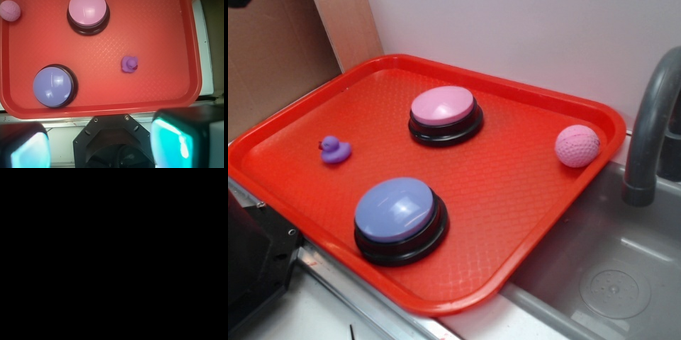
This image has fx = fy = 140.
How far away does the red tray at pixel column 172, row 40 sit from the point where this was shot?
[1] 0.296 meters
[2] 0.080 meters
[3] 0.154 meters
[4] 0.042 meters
1
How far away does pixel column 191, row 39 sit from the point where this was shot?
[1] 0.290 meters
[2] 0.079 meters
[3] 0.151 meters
1
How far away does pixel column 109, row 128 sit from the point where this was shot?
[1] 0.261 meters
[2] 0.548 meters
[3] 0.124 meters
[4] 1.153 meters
1
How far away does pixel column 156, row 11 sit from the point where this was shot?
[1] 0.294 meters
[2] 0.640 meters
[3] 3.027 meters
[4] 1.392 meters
1
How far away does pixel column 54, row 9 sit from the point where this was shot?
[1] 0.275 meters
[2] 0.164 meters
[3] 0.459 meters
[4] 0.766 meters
1
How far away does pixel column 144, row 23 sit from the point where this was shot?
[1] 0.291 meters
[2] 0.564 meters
1
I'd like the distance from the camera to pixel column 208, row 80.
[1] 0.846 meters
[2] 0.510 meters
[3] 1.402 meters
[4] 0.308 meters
4
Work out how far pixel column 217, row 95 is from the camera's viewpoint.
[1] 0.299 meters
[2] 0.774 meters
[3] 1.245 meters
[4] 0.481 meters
1
